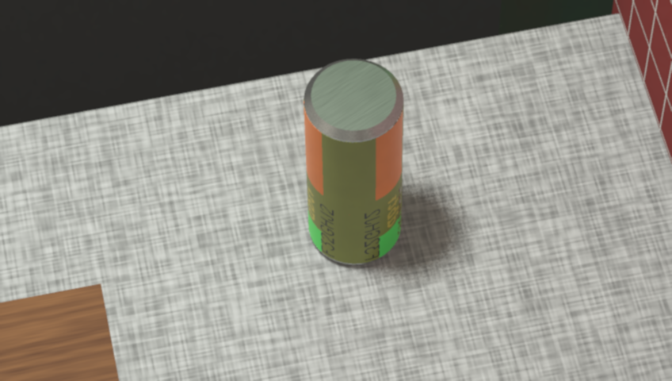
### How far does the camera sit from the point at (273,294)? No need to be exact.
137 cm

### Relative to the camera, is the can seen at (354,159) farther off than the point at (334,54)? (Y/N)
N

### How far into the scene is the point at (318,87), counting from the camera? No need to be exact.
128 cm

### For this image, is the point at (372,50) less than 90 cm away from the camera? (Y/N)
N

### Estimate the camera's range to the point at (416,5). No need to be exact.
193 cm

